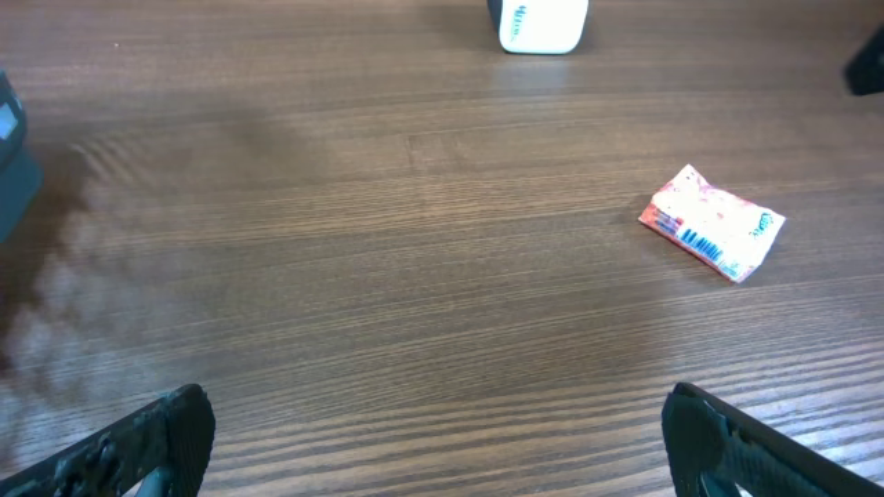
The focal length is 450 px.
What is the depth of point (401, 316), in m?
0.26
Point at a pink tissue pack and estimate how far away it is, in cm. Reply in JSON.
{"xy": [713, 222], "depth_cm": 28.8}
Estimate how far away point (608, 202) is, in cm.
33.4
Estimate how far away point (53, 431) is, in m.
0.20
